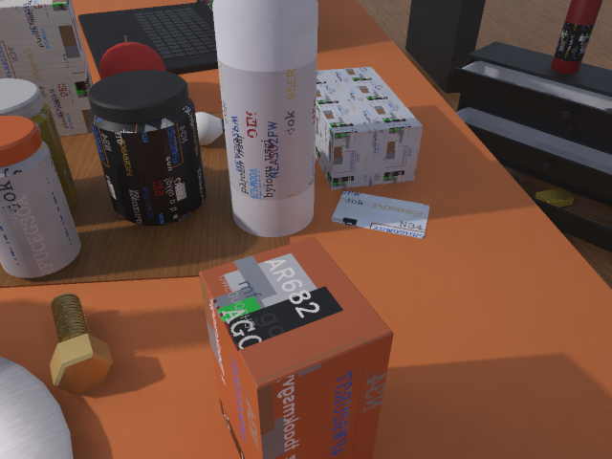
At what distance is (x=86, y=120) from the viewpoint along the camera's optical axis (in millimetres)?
595

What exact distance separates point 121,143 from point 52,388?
0.619ft

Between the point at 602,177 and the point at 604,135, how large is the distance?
0.13m

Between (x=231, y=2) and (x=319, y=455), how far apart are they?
284 mm

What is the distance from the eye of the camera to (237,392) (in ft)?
0.78

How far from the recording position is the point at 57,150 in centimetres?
44.7

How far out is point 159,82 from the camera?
0.43 m

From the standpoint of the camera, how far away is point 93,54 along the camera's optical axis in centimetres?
78.9

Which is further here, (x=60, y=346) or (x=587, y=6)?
(x=587, y=6)

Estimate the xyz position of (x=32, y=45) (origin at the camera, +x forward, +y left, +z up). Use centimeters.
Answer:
(53.2, 28.5, 19.2)

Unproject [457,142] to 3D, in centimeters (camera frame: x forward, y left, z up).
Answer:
(59.7, -17.8, 10.1)

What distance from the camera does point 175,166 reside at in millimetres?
431

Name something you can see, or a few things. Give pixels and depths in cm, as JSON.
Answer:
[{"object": "box", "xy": [295, 355], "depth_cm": 20.5}, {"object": "card", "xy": [382, 214], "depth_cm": 48.2}]

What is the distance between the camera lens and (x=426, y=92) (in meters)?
0.71

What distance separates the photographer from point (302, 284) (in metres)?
0.24

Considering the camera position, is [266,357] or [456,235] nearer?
[266,357]

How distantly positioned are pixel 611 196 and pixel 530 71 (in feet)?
1.60

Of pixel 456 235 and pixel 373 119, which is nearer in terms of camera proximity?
pixel 456 235
